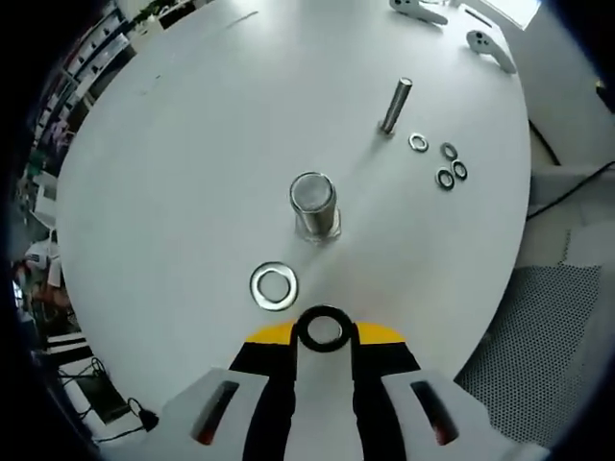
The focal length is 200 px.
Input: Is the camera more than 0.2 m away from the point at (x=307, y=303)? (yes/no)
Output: No.
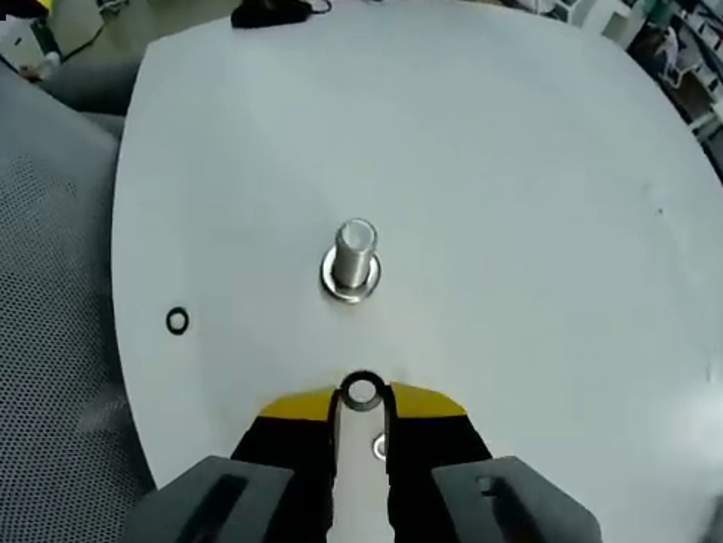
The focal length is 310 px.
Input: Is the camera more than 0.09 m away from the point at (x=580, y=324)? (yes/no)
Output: Yes.
